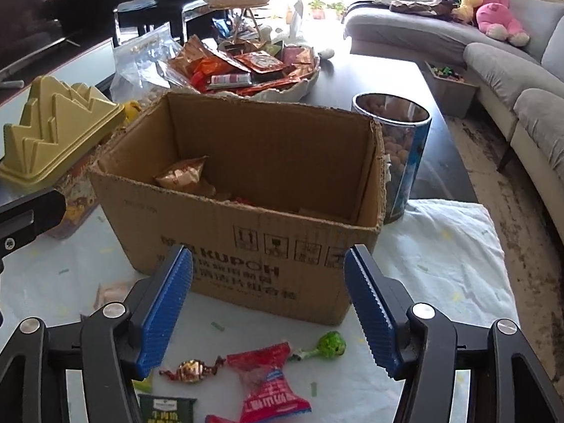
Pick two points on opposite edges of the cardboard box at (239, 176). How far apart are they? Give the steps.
True size: about 20.0 cm
Opposite edges: (216, 297), (255, 101)
Apparent size = sqrt((255 - 216)^2 + (297 - 101)^2) = 200 px
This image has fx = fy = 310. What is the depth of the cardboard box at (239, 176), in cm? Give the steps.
Distance from the camera = focal length * true size / apparent size = 310 * 20.0 / 200 = 31.0 cm
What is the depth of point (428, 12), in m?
1.650
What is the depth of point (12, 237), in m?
0.086
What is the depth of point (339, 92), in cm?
69.5
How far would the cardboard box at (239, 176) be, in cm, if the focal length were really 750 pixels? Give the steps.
Distance from the camera = focal length * true size / apparent size = 750 * 20.0 / 200 = 75.0 cm
